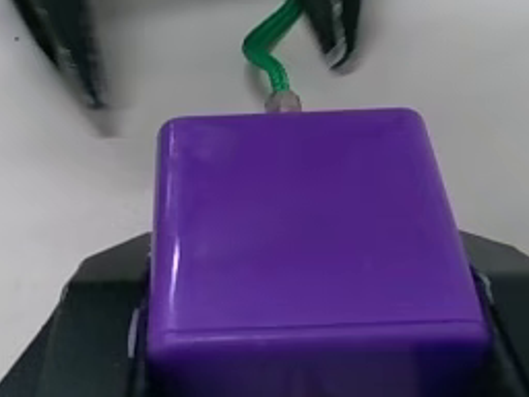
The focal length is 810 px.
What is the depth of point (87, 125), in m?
0.125
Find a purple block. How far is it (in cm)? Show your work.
Pixel: (315, 280)
Edge pixels: (152, 305), (474, 292)
Size in the image = sqrt((474 - 152)**2 + (305 - 292)**2) = 322 px
True size ~ 2.9 cm
Distance = focal length * true size / size in the image = 810 * 2.9 / 322 = 7.3 cm
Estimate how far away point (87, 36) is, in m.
0.120
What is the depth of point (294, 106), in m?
0.109
